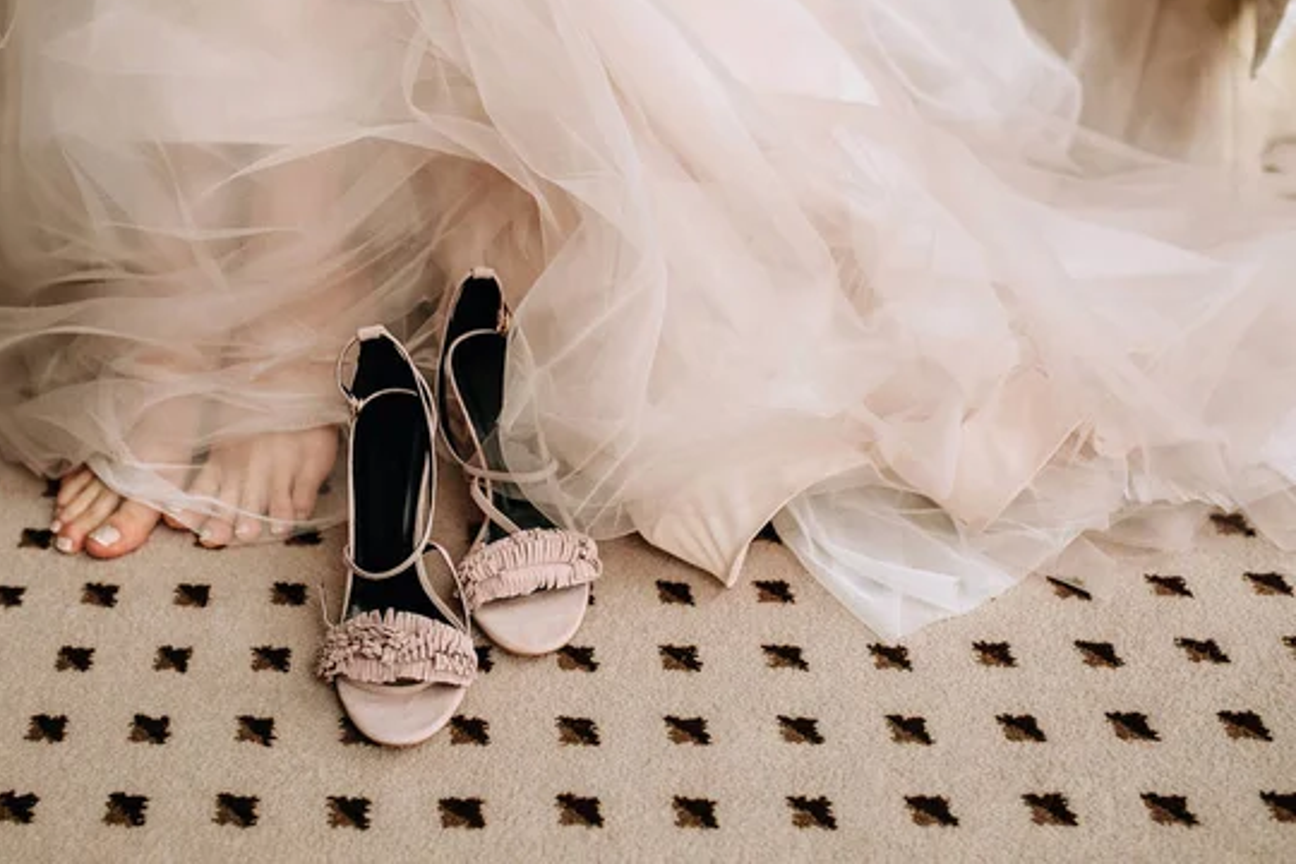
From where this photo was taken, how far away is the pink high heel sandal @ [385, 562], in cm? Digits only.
106.7
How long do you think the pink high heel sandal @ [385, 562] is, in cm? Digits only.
23.0
